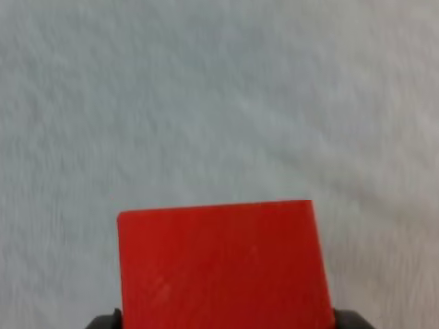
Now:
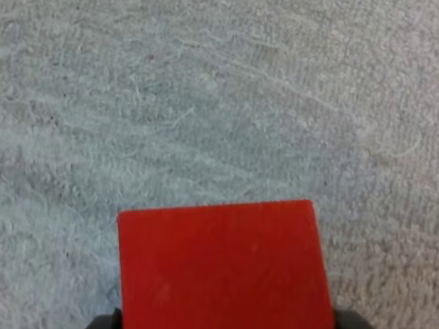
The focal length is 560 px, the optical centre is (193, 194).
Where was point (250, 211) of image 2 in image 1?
moved
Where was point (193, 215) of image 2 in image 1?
moved
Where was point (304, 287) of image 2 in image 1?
moved
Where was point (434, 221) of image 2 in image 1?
out of view
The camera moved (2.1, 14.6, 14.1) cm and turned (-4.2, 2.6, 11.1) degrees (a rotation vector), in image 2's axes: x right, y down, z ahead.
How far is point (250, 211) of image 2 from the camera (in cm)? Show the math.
Match in image 1: it moved, so can't triangulate
Estimated depth ~ 11.8 cm
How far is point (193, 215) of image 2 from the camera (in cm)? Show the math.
Match in image 1: it moved, so can't triangulate
Estimated depth ~ 11.8 cm
